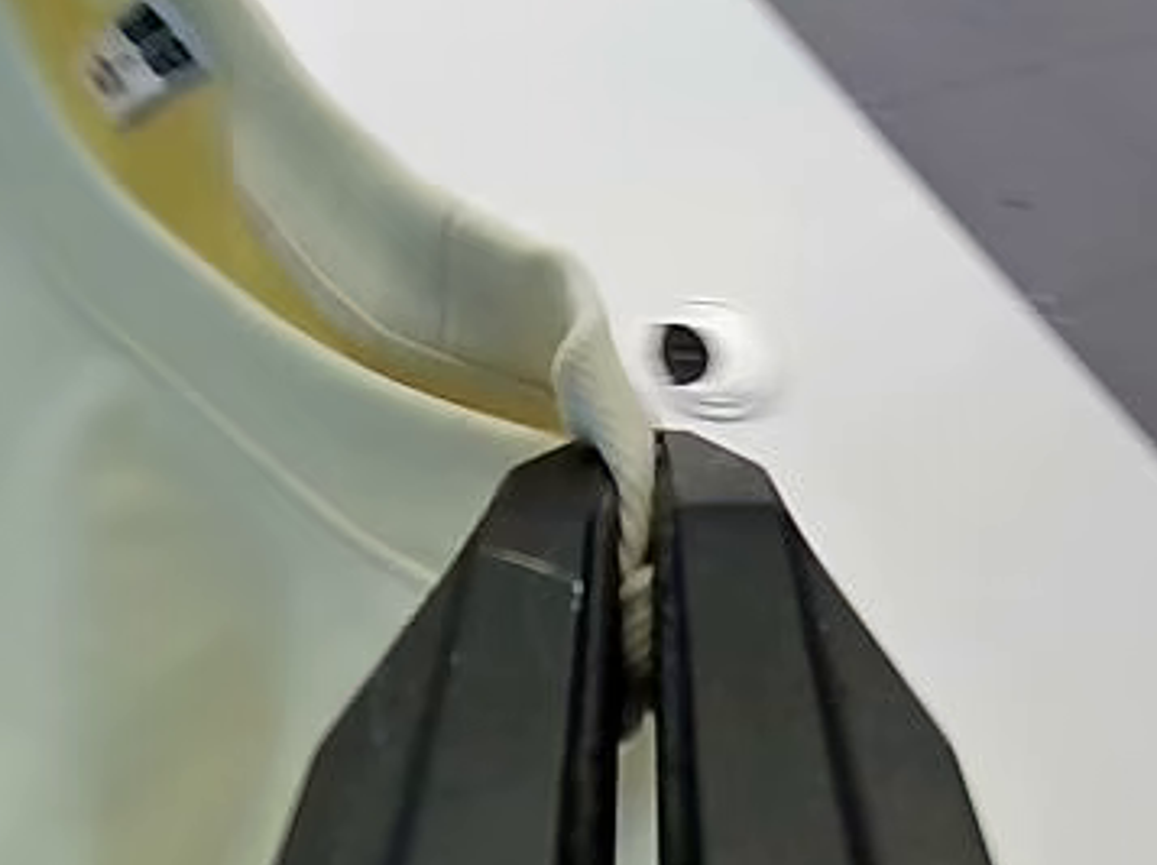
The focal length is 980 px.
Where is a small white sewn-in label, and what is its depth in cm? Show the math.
Pixel: (147, 63)
Edges: (114, 20), (164, 99)
Size in the image = sqrt((164 - 114)^2 + (99 - 20)^2) = 93 px
Real size: about 1.2 cm
Depth = focal length * real size / size in the image = 980 * 1.2 / 93 = 12.6 cm
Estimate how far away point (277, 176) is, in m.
0.113
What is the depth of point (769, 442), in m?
0.353
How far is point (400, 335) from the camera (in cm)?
10.8
